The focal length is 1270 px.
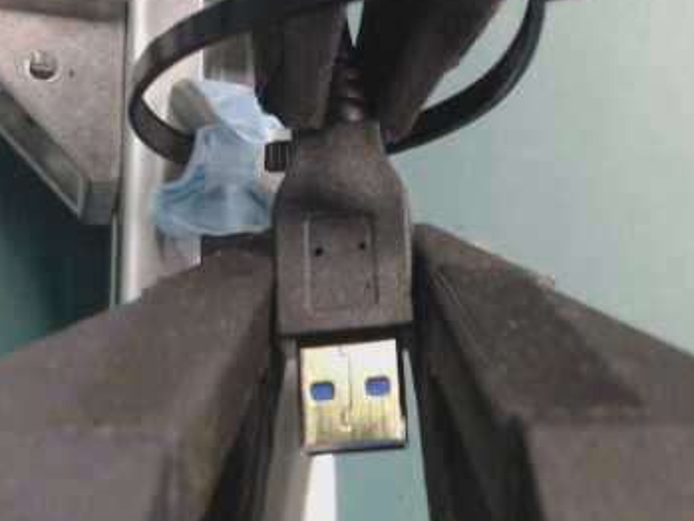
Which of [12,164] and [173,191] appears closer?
[173,191]

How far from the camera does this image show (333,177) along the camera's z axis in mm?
141

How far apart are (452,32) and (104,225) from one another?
0.279ft

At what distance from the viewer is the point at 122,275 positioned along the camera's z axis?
0.519ft

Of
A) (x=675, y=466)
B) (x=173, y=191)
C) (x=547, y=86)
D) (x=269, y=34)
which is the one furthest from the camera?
(x=547, y=86)

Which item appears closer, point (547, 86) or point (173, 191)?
point (173, 191)

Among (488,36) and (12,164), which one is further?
(488,36)

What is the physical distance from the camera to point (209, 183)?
17.3 centimetres

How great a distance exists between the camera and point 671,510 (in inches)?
3.25

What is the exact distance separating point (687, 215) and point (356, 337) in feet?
0.394

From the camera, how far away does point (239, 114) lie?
0.177 meters

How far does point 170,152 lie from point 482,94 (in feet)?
0.140

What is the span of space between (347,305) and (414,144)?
43 mm

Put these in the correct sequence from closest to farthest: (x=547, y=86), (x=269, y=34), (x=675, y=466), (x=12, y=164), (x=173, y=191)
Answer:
(x=675, y=466)
(x=269, y=34)
(x=173, y=191)
(x=12, y=164)
(x=547, y=86)

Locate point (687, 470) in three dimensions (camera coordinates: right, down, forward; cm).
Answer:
(2.4, 1.5, 8.9)

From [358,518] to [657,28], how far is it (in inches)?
4.56

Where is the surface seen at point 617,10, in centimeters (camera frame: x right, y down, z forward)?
(5.3, -4.9, 24.9)

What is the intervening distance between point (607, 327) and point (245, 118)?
0.074m

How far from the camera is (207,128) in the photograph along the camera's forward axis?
0.573ft

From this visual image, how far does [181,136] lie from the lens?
0.173 metres

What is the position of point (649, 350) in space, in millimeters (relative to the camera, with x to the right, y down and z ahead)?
(27, 8, 115)

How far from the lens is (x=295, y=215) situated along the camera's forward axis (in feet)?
0.458

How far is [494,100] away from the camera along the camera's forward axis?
166 mm
